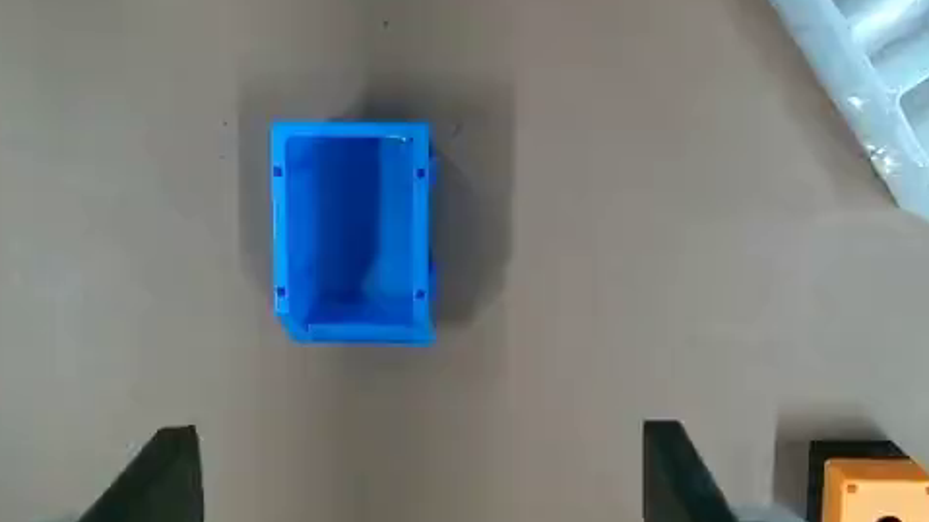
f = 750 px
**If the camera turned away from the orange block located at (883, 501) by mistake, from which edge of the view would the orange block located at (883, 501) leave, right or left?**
Right

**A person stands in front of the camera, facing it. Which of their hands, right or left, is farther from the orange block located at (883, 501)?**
Right

